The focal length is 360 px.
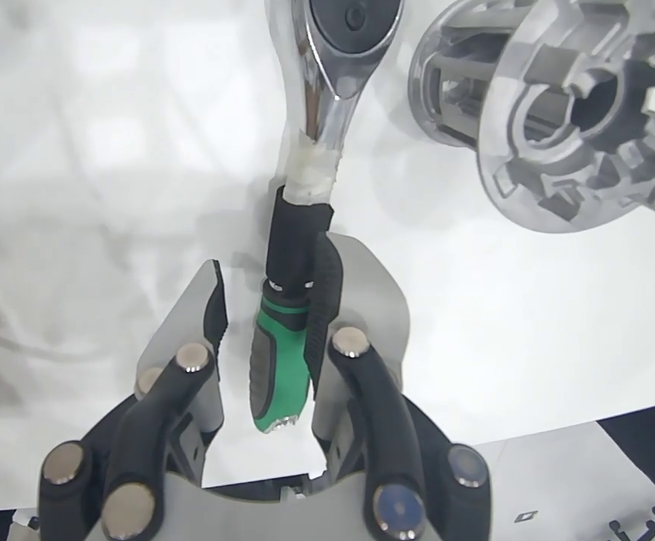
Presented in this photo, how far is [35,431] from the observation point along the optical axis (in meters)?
0.182

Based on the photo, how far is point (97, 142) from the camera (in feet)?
0.341

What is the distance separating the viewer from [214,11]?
0.091 metres

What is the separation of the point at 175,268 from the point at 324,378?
0.081 m

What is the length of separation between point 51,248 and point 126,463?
99 mm

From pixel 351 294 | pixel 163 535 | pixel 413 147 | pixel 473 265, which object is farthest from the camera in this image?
pixel 473 265

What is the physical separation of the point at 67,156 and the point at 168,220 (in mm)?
38

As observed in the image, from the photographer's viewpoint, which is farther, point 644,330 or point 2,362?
point 644,330

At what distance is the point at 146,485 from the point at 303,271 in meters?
0.076

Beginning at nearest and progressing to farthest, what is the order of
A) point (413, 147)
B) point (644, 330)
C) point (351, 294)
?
point (351, 294)
point (413, 147)
point (644, 330)

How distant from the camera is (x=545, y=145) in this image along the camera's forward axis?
77 millimetres

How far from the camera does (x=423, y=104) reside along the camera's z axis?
4.30 inches

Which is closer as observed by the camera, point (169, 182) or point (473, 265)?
point (169, 182)

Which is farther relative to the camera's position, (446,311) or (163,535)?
(446,311)

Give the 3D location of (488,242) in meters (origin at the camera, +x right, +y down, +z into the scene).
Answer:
(0.065, -0.010, 0.157)

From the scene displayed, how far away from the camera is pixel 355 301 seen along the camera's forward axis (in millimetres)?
98

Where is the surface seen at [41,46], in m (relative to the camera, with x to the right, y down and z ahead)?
(-0.080, -0.062, 0.086)

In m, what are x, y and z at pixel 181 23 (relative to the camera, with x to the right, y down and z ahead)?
(-0.040, -0.068, 0.091)

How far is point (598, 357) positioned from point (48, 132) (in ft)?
0.926

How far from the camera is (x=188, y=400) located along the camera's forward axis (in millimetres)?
76

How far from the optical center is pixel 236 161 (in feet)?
0.384

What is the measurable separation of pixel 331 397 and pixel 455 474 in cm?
2.8

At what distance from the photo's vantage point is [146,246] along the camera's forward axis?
0.129 m
